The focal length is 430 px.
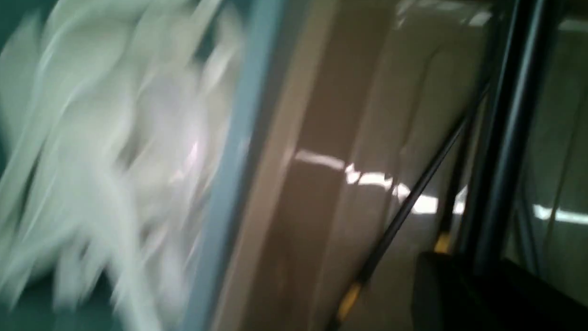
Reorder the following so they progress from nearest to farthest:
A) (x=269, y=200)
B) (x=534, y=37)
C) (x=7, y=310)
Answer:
1. (x=534, y=37)
2. (x=269, y=200)
3. (x=7, y=310)

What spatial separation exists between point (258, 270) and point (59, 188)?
0.430ft

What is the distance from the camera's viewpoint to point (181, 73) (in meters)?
0.241

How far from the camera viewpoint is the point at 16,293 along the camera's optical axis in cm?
26.3

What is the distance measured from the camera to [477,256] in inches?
4.00

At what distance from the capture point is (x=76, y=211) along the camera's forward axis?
0.787ft

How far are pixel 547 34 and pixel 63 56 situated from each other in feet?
0.841

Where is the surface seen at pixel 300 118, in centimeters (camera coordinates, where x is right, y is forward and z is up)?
(0.3, 19.9, 2.2)

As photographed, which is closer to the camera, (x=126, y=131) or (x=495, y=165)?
(x=495, y=165)

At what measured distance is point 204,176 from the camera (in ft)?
0.756

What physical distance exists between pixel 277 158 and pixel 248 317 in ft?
0.248

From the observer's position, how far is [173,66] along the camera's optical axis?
0.797ft

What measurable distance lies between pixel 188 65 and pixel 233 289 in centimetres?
12.4

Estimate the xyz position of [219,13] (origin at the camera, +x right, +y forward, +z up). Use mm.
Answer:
(-41, 241, 84)

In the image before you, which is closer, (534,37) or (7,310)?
(534,37)

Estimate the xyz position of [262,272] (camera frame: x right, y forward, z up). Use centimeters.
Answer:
(-1.5, 20.1, -5.0)

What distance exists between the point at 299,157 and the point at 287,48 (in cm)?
5.2

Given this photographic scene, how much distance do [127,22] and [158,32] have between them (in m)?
0.022

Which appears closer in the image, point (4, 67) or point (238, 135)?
point (238, 135)

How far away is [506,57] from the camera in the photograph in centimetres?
9.6

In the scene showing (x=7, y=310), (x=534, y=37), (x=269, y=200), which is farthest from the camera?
(x=7, y=310)

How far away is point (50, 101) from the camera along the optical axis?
259 mm

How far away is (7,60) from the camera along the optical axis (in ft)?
0.943
